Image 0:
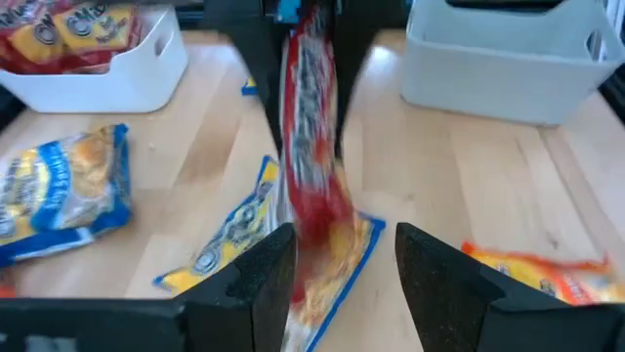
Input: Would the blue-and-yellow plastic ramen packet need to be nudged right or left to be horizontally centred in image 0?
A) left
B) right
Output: B)
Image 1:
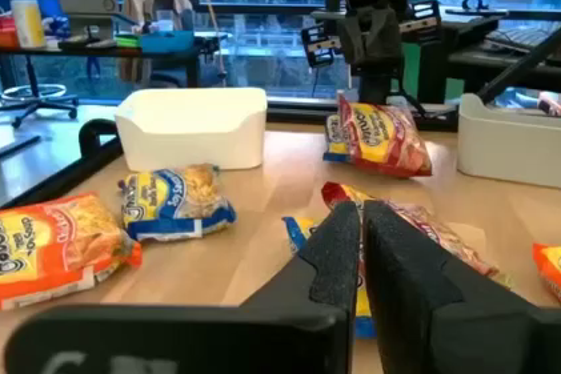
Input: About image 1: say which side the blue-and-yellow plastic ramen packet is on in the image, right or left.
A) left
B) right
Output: A)
